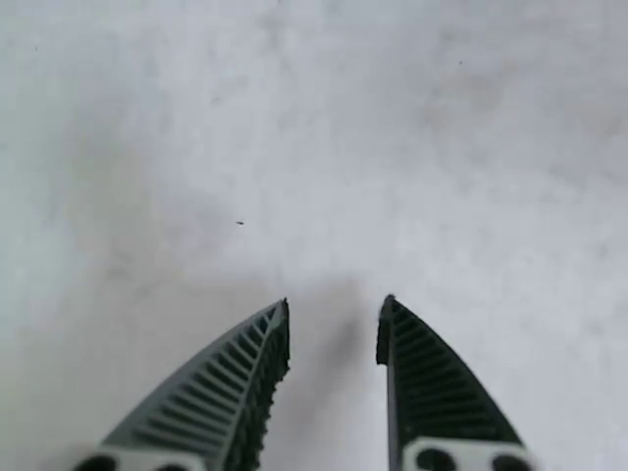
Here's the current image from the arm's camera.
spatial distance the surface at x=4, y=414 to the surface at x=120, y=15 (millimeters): 149
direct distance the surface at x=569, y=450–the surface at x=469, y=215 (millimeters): 70
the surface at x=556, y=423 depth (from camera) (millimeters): 123
